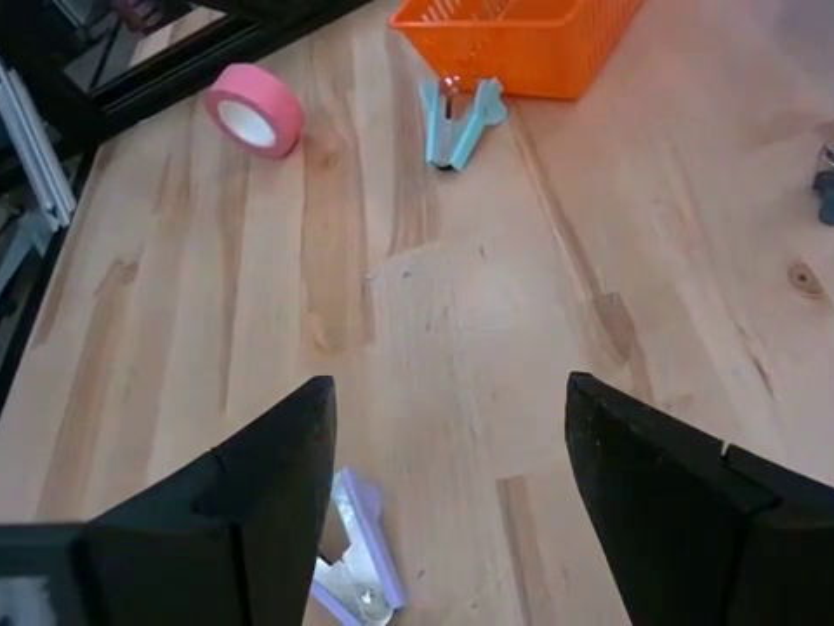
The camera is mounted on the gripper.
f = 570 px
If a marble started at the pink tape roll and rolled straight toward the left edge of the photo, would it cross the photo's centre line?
no
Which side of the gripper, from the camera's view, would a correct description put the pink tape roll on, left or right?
left
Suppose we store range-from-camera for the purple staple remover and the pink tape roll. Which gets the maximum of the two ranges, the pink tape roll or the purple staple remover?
the pink tape roll
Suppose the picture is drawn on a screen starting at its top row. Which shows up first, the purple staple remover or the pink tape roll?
the pink tape roll
